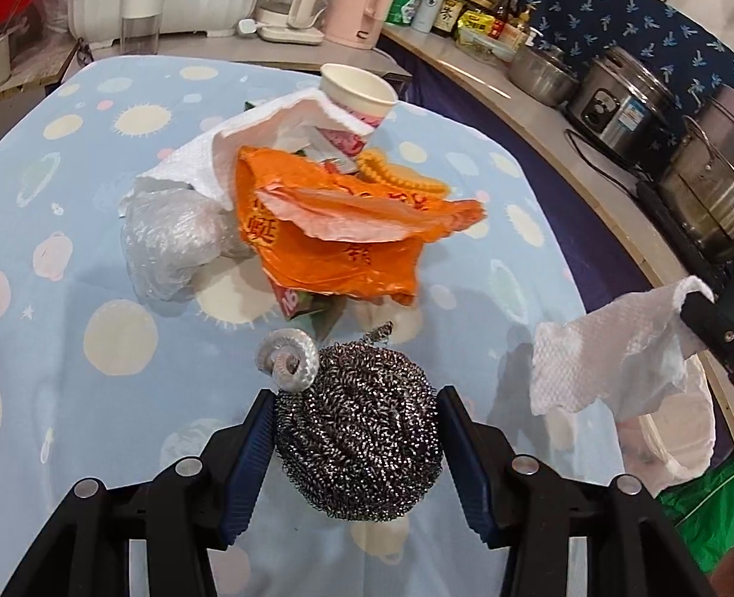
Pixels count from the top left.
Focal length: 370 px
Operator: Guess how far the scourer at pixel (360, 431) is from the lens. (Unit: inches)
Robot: The range from the camera to the scourer at pixel (360, 431) is 3.7 inches.
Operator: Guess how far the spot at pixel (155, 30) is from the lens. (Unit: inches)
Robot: The range from the camera to the spot at pixel (155, 30) is 16.6 inches.
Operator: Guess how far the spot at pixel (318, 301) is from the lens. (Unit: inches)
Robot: The range from the camera to the spot at pixel (318, 301) is 9.3 inches.
